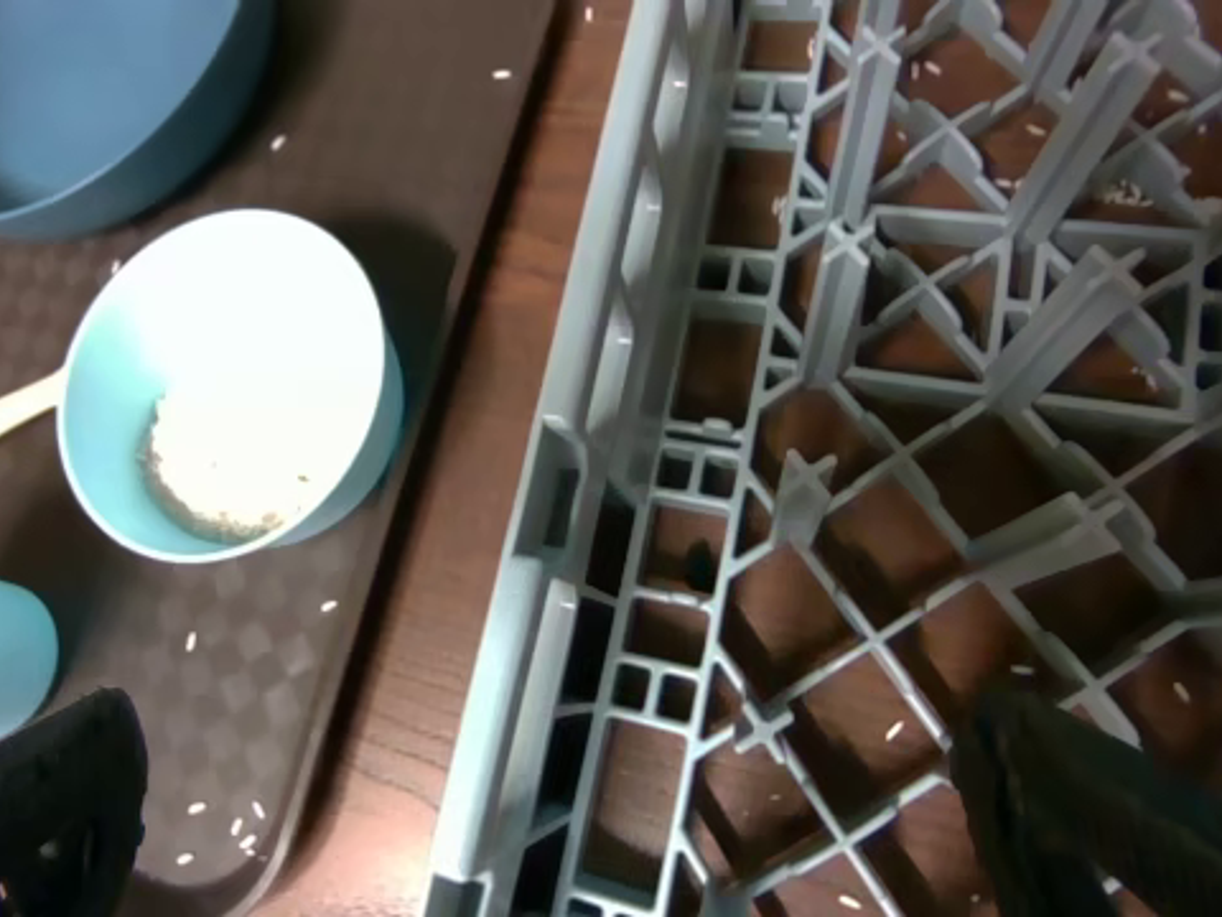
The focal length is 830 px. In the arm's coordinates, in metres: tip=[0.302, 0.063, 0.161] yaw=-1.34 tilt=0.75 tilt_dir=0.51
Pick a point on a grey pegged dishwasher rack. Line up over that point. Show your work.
Grey pegged dishwasher rack: pixel (1162, 281)
Going straight down, the gripper lands at: (667, 720)
Offset right in the picture ≈ 0.147 m
Offset up in the picture ≈ 0.122 m
Picture right, in the arm's axes = (cos(yaw), sin(yaw)) = (cos(-1.34), sin(-1.34)) = (0.229, -0.973)
Picture up, in the arm's axes = (-sin(yaw), cos(yaw)) = (0.973, 0.229)
Move = offset right · picture right + offset up · picture up = 0.147 · (0.229, -0.973) + 0.122 · (0.973, 0.229) = (0.152, -0.115) m
New position = tip + move = (0.302, 0.063) + (0.152, -0.115) = (0.454, -0.052) m
Distance to move = √(0.152² + (-0.115)²) = 0.191 m
Lined up before moving (within 0.02 m)? 0.191 ≥ 0.02, so no
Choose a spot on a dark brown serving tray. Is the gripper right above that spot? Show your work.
Dark brown serving tray: pixel (370, 149)
Going straight down, the gripper lands at: (667, 720)
Offset right in the picture ≈ -0.111 m
Offset up in the picture ≈ 0.217 m
Picture right, in the arm's axes = (cos(yaw), sin(yaw)) = (cos(-1.34), sin(-1.34)) = (0.229, -0.973)
Picture up, in the arm's axes = (-sin(yaw), cos(yaw)) = (0.973, 0.229)
Move = offset right · picture right + offset up · picture up = -0.111 · (0.229, -0.973) + 0.217 · (0.973, 0.229) = (0.186, 0.158) m
New position = tip + move = (0.302, 0.063) + (0.186, 0.158) = (0.488, 0.221) m
Distance to move = √(0.186² + 0.158²) = 0.244 m
Lined up (within 0.02 m)? 0.244 ≥ 0.02, so no
